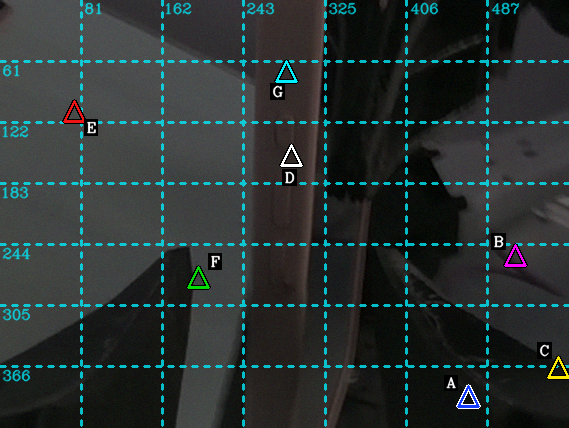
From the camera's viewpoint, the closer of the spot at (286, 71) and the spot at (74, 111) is the spot at (286, 71).
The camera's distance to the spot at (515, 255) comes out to 71.7 cm.
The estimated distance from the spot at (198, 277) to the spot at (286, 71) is 41.3 cm.
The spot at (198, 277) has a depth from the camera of 51.6 cm.
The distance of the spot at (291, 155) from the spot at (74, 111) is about 49.2 cm.
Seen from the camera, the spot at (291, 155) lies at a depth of 12.0 cm.
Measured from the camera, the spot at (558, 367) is 8.2 cm away.
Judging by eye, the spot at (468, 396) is 7.0 cm from the camera.
